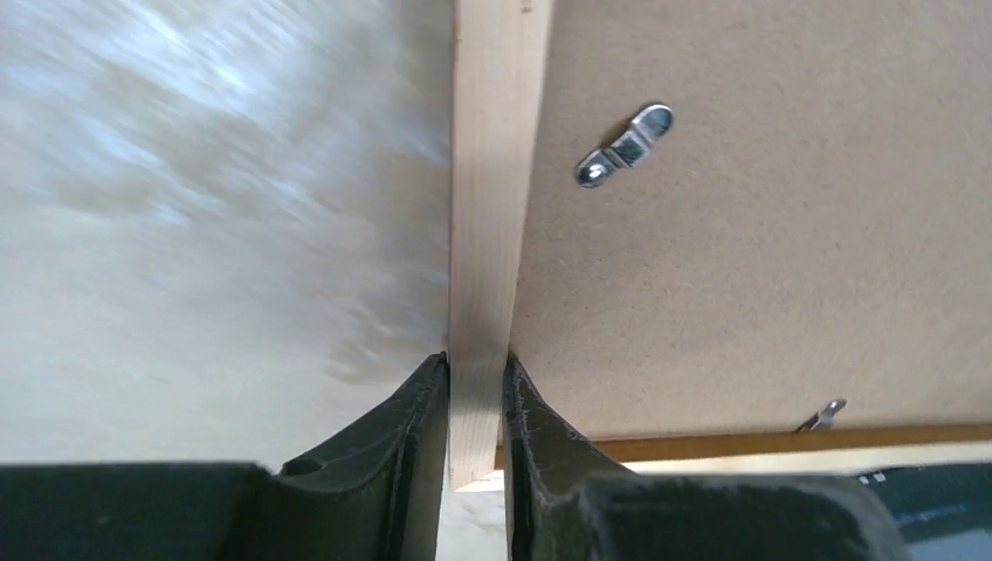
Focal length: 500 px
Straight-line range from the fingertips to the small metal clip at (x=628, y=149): 3 in.
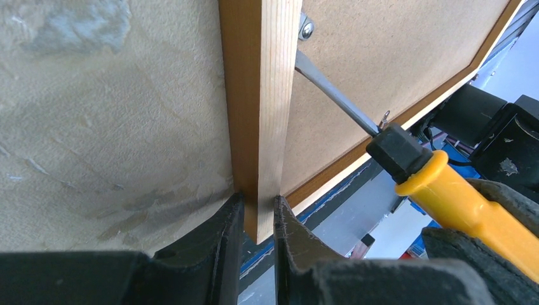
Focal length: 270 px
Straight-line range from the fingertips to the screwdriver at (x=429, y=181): 3 in.
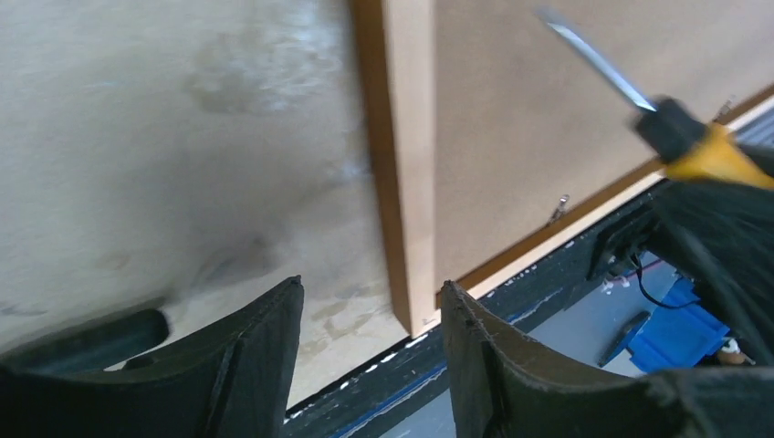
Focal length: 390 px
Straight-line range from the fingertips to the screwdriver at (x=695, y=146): 4 in.
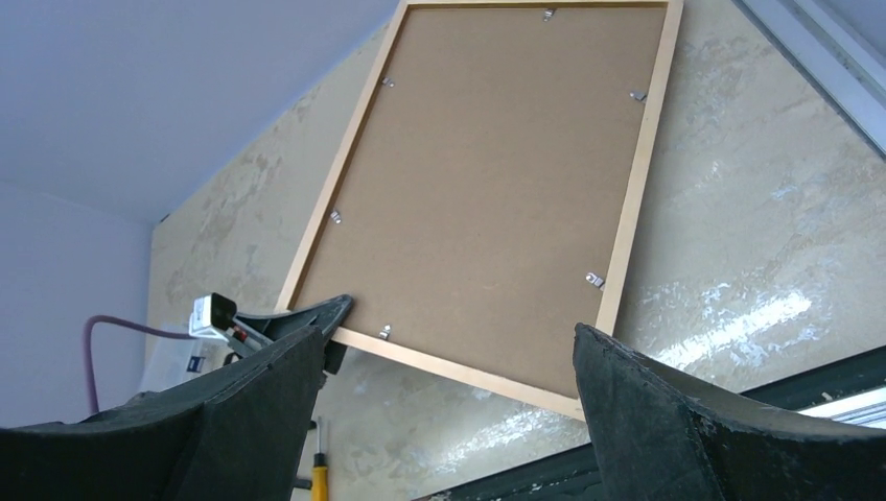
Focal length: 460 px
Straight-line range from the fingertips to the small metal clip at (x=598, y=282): 11 in.
